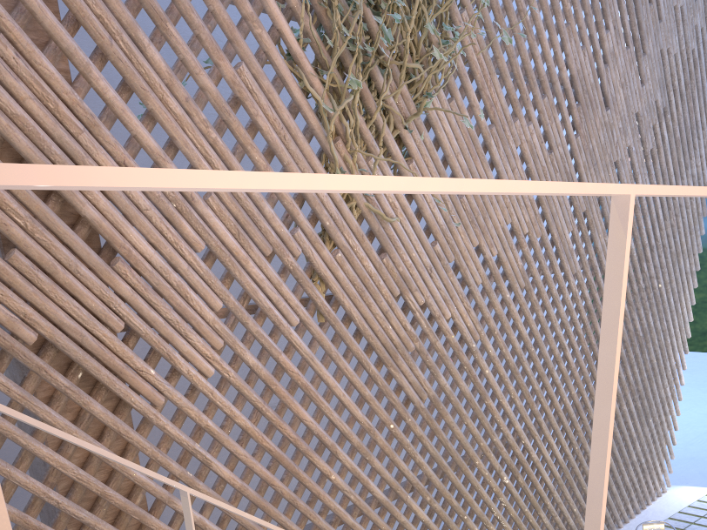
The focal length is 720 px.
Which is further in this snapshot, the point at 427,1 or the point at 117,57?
the point at 427,1

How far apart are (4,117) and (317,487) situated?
1289 millimetres

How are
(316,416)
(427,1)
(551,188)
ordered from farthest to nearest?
(427,1), (316,416), (551,188)

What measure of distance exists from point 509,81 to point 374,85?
2.67ft

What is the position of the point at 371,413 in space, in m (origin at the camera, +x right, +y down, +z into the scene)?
(0.06, 0.51, 2.64)

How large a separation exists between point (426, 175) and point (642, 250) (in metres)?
2.17

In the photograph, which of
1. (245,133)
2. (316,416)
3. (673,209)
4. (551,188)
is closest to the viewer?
(551,188)

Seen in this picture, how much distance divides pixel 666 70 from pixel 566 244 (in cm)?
139

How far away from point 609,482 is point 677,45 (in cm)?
237

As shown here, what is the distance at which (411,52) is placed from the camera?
9.13 ft

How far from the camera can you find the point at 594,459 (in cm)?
68

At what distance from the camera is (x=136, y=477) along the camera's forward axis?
5.88ft

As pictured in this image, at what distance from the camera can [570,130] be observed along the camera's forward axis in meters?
3.66

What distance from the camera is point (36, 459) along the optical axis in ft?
5.79

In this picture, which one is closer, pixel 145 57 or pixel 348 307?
pixel 145 57

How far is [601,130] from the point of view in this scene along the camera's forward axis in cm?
391

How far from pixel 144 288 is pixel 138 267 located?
0.05 m

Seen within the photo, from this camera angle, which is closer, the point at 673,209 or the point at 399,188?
the point at 399,188

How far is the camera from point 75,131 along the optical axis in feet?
5.86

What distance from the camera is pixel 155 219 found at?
1.92 meters

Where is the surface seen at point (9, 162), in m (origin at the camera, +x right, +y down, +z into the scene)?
(-0.74, -0.20, 1.75)

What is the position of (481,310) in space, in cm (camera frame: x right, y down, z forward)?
(53, 18, 313)

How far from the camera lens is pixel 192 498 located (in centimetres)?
199
